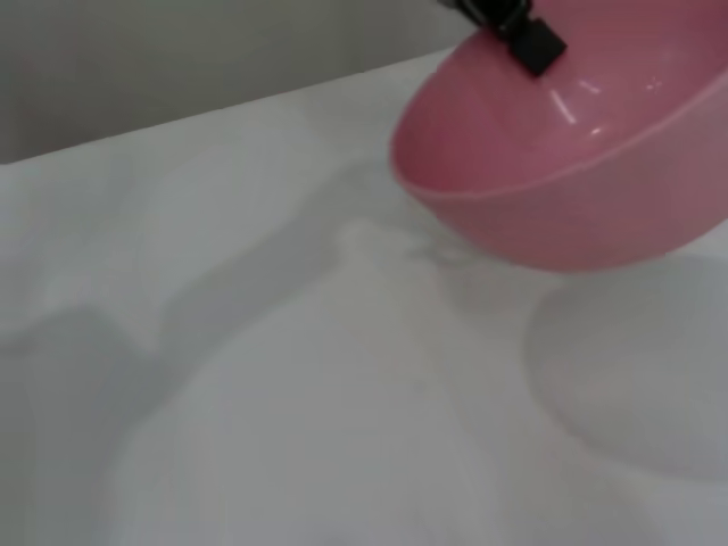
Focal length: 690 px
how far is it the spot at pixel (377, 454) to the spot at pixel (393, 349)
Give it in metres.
Around 0.068 m.
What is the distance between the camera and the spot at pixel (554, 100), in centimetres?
Somewhere near 37.4 cm.
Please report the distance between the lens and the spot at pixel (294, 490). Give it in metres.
The camera is 0.328 m from the spot at pixel (294, 490).
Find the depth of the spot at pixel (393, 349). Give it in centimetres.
About 38.6 cm from the camera.
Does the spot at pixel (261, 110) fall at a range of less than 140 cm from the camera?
Yes
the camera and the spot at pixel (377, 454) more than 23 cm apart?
Yes
